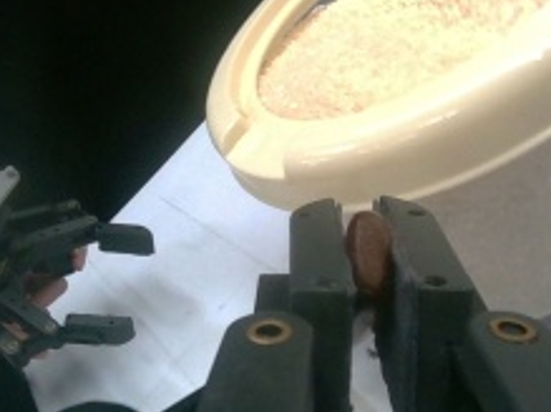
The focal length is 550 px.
Input: Which is further into the scene, the point at column 373, row 174 or the point at column 210, row 11?
Output: the point at column 210, row 11
Input: Depth reading at the point at column 491, row 86, in cm?
Output: 14.8 cm
Input: Along the viewing direction, how far away is the point at column 532, row 204, in cm?
Output: 17.9 cm
Input: At what distance from the camera does the point at column 94, row 11 appear, in cm?
Output: 119.2 cm
Input: Answer this for the image: the point at column 49, row 197 closer to the camera than the point at column 79, row 368?
Output: no
